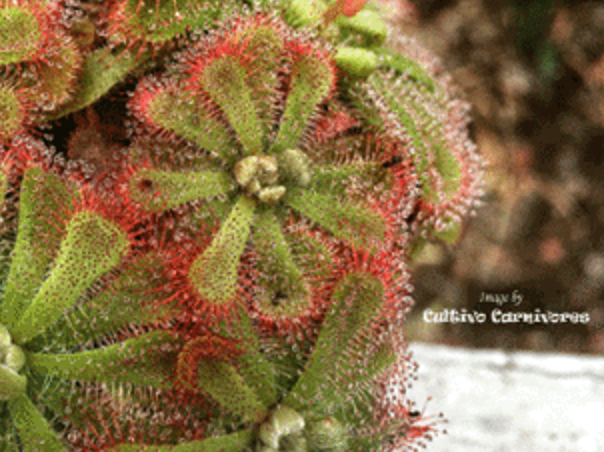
Weighing the green leaf at x=35, y=239 against pixel x=589, y=233 for camera distance, the nearer is the green leaf at x=35, y=239.
From where the picture was taken, pixel x=55, y=185 is about 164 mm away.
Relative to the camera, pixel x=165, y=133 sits at a depth of 168 mm.
The green leaf at x=35, y=239 lies at a distance from pixel x=49, y=195 of about 6 mm.
The camera is separated from pixel x=49, y=195 by 164 mm.
